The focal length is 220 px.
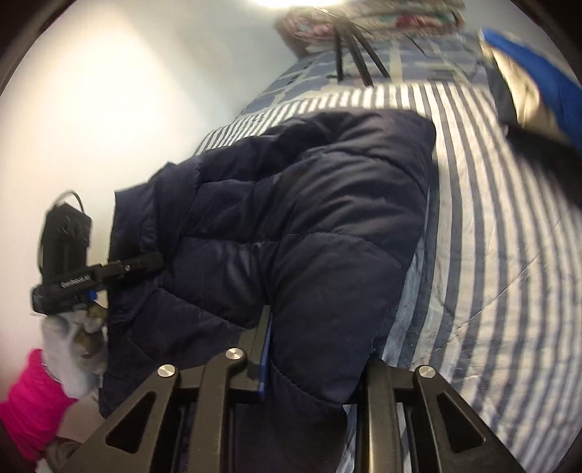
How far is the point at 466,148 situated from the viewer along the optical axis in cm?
17.0

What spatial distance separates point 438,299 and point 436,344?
33 millimetres

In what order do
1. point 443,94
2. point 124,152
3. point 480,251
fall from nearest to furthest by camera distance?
1. point 480,251
2. point 443,94
3. point 124,152

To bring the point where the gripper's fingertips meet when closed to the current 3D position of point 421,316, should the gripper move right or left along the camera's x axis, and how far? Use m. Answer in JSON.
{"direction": "right", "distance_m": 0.091}

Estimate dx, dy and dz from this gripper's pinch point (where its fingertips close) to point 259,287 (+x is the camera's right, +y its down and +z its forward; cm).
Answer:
(-2.4, -1.2, 1.7)

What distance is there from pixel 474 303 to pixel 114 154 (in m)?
0.553

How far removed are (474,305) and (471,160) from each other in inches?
6.02

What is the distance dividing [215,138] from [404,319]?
0.499 m

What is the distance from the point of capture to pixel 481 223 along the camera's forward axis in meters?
0.138

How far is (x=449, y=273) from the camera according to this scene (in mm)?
140

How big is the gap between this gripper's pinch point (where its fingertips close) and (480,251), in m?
0.153

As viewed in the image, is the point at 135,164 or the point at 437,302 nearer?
the point at 437,302

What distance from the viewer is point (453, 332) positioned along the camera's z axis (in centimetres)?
12.0

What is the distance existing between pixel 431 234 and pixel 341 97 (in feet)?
0.969

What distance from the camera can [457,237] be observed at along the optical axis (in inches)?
5.76

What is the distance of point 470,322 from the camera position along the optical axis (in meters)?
0.116

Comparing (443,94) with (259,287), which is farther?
(443,94)

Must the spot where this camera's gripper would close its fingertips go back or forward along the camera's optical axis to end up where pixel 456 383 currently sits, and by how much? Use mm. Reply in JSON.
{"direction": "back", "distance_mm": 28}

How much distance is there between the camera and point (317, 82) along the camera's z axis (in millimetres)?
433

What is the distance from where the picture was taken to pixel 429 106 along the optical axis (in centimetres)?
21.6

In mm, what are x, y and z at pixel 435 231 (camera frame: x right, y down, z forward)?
(118, -16, 157)

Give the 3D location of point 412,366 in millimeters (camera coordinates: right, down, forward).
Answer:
(82, 80, 123)

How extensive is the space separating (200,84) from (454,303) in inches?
24.44

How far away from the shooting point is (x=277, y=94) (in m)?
0.498

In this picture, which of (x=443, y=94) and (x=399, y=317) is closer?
(x=399, y=317)

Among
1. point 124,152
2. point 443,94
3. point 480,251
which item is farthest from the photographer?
point 124,152

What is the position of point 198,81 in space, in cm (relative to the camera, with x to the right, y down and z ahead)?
(-23.0, -41.2, 38.6)
